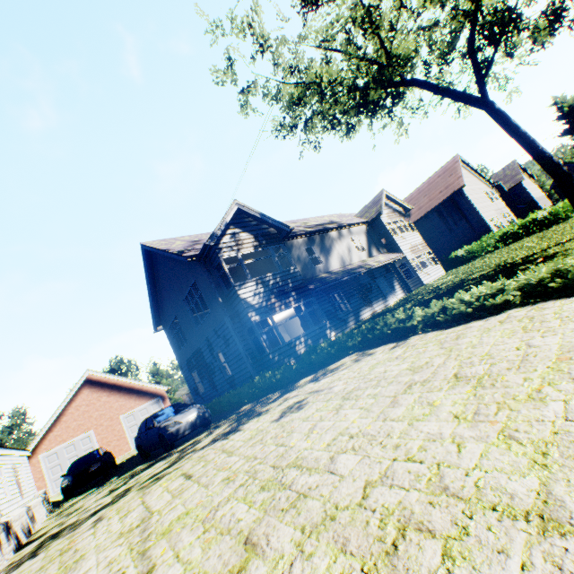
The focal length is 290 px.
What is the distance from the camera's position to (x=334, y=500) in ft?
9.48

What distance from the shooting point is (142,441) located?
12703 mm

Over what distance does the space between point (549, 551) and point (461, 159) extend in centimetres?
4083

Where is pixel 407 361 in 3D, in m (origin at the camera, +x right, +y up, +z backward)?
(2.61, -1.62, -6.21)

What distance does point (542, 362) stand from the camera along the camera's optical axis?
143 inches

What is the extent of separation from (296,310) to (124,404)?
67.1ft

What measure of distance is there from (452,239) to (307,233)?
69.5ft

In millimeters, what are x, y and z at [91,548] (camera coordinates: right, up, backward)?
(-2987, -3985, -4375)

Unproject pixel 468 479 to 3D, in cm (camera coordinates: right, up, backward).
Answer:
(150, -159, -238)

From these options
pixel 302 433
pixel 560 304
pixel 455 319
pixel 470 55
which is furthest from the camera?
pixel 470 55

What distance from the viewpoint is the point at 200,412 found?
460 inches

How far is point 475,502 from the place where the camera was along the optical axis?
2133 millimetres

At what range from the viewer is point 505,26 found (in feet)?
39.4

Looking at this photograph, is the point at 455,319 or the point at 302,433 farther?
the point at 455,319

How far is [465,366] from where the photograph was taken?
15.1 feet

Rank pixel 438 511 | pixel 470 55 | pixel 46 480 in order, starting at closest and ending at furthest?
pixel 438 511
pixel 470 55
pixel 46 480

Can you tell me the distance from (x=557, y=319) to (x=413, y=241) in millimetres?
20963

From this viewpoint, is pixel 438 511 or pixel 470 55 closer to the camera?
pixel 438 511

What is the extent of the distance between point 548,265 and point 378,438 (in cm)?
553

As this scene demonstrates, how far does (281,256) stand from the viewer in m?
17.4

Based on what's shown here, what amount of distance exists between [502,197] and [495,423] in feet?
198

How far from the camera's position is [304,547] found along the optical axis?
2.47 m

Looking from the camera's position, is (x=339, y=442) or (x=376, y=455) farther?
(x=339, y=442)
